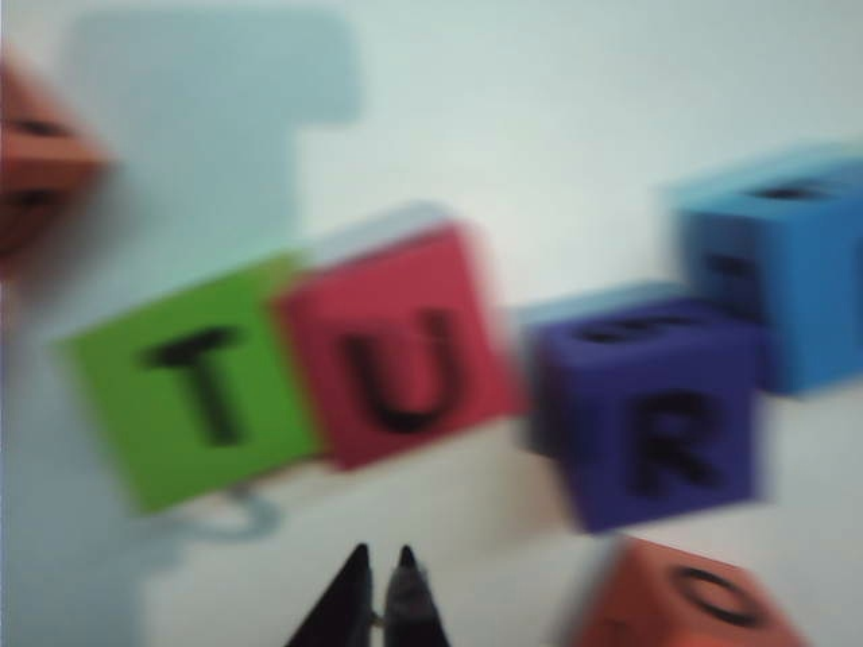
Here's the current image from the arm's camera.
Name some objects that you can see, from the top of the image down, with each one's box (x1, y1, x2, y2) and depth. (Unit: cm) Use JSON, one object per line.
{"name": "orange letter block", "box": [0, 51, 105, 275], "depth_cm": 16.2}
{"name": "blue letter block", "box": [676, 148, 863, 394], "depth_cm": 14.7}
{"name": "red letter block", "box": [275, 222, 516, 468], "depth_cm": 14.9}
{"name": "green letter block", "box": [69, 256, 318, 511], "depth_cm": 15.0}
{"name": "blue letter block", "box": [531, 299, 762, 531], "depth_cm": 15.5}
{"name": "red letter block", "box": [573, 541, 805, 647], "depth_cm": 19.4}

